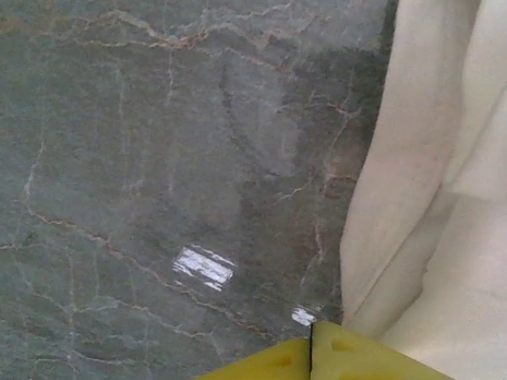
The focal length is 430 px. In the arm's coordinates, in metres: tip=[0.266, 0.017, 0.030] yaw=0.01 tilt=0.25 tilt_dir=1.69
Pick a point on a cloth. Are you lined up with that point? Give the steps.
Cloth: pixel (501, 246)
Spot straight below the gripper: (313, 303)
Offset right in the picture: about 0.047 m
Offset up in the picture: about 0.018 m
Picture right, in the arm's axes = (cos(yaw), sin(yaw)) = (cos(0.01), sin(0.01)) = (1.000, 0.010)
Picture up, in the arm's axes = (-sin(yaw), cos(yaw)) = (-0.010, 1.000)
Move = offset right * picture right + offset up * picture up = 0.047 * (1.000, 0.010) + 0.018 * (-0.010, 1.000) = (0.047, 0.018) m
New position = tip + move = (0.266, 0.017) + (0.047, 0.018) = (0.313, 0.035) m
Distance to move = sqrt(0.047^2 + 0.018^2) = 0.050 m
Lined up (within 0.02 m)? 0.050 >= 0.02, so no
